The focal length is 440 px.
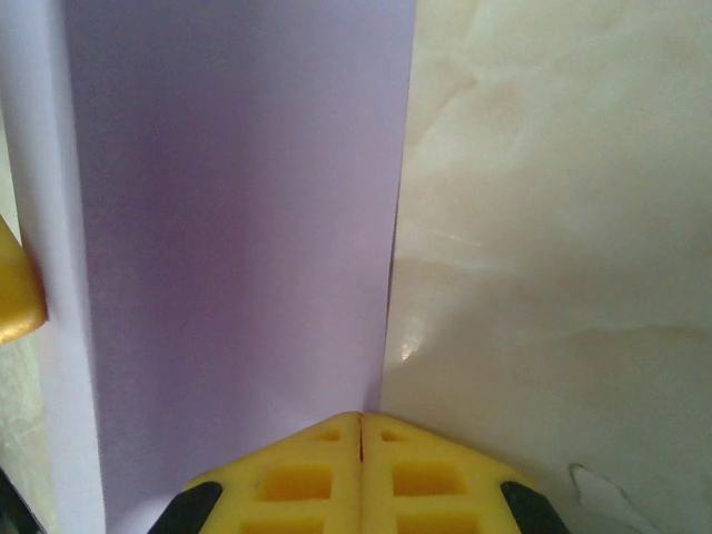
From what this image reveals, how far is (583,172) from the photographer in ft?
0.20

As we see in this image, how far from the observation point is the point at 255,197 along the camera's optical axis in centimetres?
9.0

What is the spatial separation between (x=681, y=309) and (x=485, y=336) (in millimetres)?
28

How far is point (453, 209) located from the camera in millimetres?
73

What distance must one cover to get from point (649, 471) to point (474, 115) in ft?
0.19

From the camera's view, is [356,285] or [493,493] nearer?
[493,493]

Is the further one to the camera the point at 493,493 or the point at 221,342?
the point at 221,342

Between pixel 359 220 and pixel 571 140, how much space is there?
0.128 feet

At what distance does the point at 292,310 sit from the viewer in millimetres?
97

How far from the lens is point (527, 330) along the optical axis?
0.227 feet

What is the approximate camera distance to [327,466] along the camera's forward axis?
0.229ft

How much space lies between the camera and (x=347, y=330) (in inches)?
3.62

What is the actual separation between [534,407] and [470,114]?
4.8cm

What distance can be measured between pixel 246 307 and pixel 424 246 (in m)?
0.04

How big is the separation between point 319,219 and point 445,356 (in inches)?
1.44

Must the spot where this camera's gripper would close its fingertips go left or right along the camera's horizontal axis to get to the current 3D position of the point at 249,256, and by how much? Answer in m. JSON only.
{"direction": "left", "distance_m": 0.023}

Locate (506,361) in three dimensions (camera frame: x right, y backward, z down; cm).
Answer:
(2.5, -7.2, 1.5)

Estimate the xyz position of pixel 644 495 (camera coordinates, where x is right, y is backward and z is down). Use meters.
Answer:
(0.042, -0.063, 0.033)

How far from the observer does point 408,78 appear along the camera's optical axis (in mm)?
73

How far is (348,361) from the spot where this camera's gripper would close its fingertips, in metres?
0.02

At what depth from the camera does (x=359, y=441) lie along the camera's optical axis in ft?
0.26

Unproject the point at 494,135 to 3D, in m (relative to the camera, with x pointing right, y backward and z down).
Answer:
(0.021, -0.067, -0.021)

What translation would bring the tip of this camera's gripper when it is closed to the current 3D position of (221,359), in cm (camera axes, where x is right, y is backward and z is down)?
(-3.0, -0.3, -1.6)

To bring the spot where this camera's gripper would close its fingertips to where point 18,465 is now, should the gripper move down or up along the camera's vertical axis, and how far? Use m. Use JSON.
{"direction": "down", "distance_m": 0.098}

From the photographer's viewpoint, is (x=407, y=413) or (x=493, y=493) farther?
(x=407, y=413)
